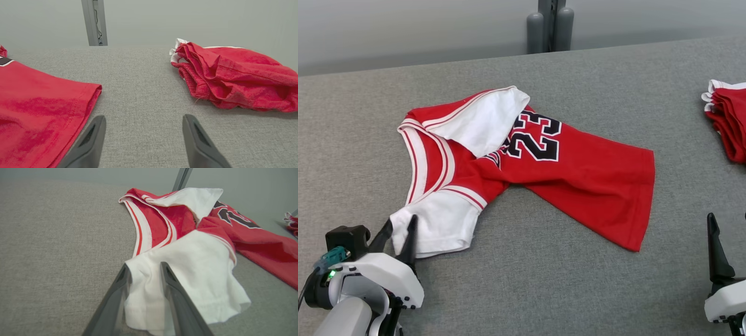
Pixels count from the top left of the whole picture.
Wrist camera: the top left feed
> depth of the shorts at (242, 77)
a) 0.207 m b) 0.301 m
a) 0.207 m
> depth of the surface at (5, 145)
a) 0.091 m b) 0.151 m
b) 0.151 m
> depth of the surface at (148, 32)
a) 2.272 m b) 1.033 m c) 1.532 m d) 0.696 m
d) 0.696 m
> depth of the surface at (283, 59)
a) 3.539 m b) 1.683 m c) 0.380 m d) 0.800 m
d) 0.800 m
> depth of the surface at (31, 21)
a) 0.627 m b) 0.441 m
a) 0.627 m
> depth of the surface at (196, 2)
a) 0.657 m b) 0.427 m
a) 0.657 m
